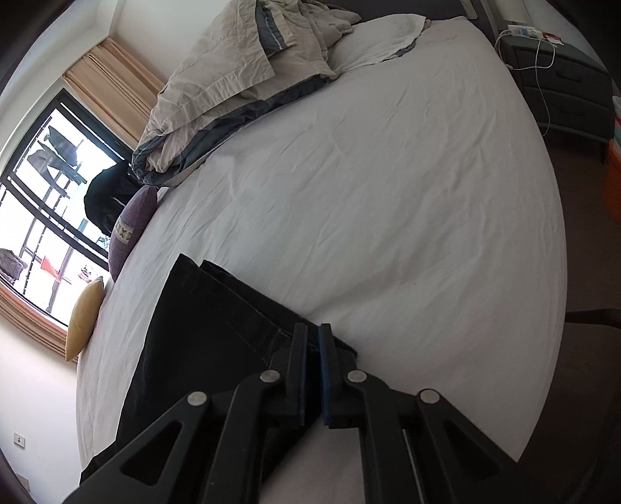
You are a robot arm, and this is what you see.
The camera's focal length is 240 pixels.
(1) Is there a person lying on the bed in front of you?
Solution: No
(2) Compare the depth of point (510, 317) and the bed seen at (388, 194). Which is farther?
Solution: Farther: the bed seen at (388, 194)
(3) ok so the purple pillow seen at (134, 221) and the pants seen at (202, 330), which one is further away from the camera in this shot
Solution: The purple pillow, by depth.
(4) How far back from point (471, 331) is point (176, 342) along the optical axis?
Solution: Roughly 9.8 centimeters farther from the camera.
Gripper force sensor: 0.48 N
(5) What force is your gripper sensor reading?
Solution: My gripper force sensor is reading 0.48 N.
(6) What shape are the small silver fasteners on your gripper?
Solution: Round
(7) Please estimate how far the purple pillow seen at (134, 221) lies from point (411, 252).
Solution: About 104.0 centimeters apart.
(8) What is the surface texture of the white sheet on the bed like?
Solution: The white sheet is lightly wrinkled and creased.
